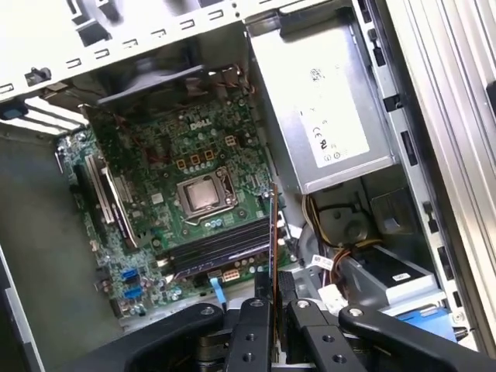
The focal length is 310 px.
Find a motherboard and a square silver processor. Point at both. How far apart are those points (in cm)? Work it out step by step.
Motherboard: pixel (169, 186), depth: about 38.4 cm
Square silver processor: pixel (207, 194), depth: about 37.9 cm
Offset across the image: about 4.9 cm
Depth offset = 38.4 - 37.9 = 0.5 cm
Total distance = sqrt(offset across the image^2 + depth offset^2) = sqrt(4.9^2 + 0.5^2) = 4.9 cm
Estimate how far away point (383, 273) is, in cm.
27.1
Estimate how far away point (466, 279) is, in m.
0.23
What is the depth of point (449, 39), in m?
0.39
